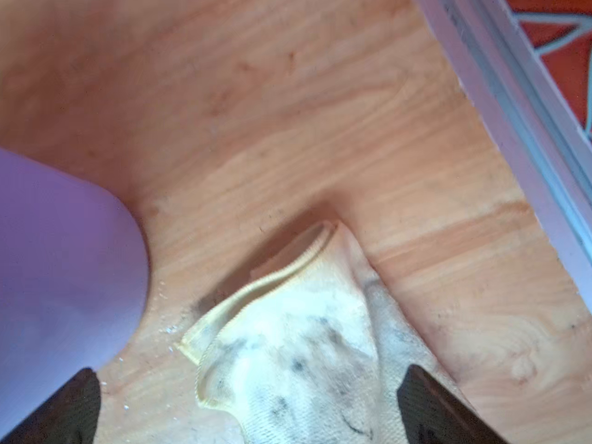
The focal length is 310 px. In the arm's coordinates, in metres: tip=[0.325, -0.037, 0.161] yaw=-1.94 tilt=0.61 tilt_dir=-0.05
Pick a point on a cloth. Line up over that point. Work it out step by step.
Cloth: at (302, 351)
Spot straight below the gripper: (292, 308)
Error right in the image: about 0.006 m
Error up in the image: about -0.029 m
Image right, in the arm's axes = (cos(yaw), sin(yaw)) = (cos(-1.94), sin(-1.94)) = (-0.361, -0.933)
Image up, in the arm's axes = (-sin(yaw), cos(yaw)) = (0.933, -0.361)
Move = error right * image right + error up * image up = 0.006 * (-0.361, -0.933) + (-0.029) * (0.933, -0.361) = (-0.029, 0.005) m
Target = tip + move = (0.325, -0.037) + (-0.029, 0.005) = (0.296, -0.032) m
Length of the move = sqrt((-0.029)^2 + 0.005^2) = 0.029 m
Already lined up (within 0.02 m)? 0.029 >= 0.02, so no
